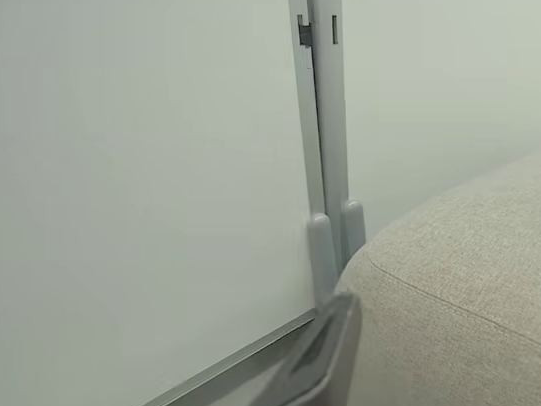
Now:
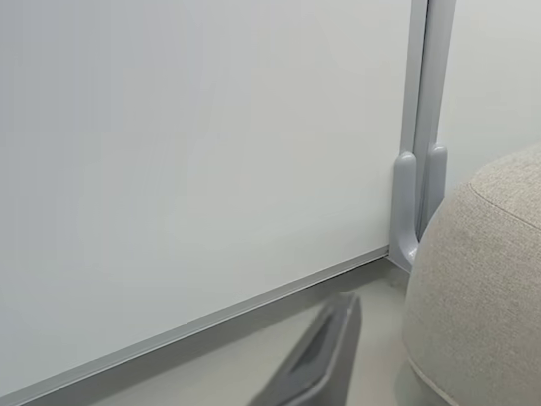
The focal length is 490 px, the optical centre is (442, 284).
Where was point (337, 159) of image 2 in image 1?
[242, 234]
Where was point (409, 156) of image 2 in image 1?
[322, 217]
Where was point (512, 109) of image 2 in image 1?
[425, 153]
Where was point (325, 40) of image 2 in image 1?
[206, 121]
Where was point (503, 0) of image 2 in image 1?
[394, 52]
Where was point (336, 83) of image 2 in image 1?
[226, 161]
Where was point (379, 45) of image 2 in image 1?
[268, 116]
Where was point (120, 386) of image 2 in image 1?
out of view
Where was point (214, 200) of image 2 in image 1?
[109, 300]
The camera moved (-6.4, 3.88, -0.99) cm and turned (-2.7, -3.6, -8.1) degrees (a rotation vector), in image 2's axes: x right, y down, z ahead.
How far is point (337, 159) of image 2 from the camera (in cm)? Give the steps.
Match in image 1: (242, 234)
Lens distortion: small
With the camera's turn undone = (242, 234) rotated by (2.7, 3.6, 8.1) degrees = (286, 187)
Shift in x = 286 - 337 = -51 px
Pixels from centre = 286 - 442 = -156 px
Depth = (focal length × move right - pixels from centre × move ahead) / shift = (490 × (-6.4) - (-156) × (-0.99)) / (-51) = (-3136 - 154.44) / (-51) = -3290.44 / (-51) = 64.5 cm
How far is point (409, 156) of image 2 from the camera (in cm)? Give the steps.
Match in image 1: (322, 217)
Lens distortion: small
With the camera's turn undone = (322, 217) rotated by (2.7, 3.6, 8.1) degrees = (365, 180)
Shift in x = 365 - 409 = -44 px
Pixels from centre = 365 - 442 = -77 px
Depth = (focal length × move right - pixels from centre × move ahead) / shift = (490 × (-6.4) - (-77) × (-0.99)) / (-44) = (-3136 - 76.23) / (-44) = -3212.23 / (-44) = 73.0 cm
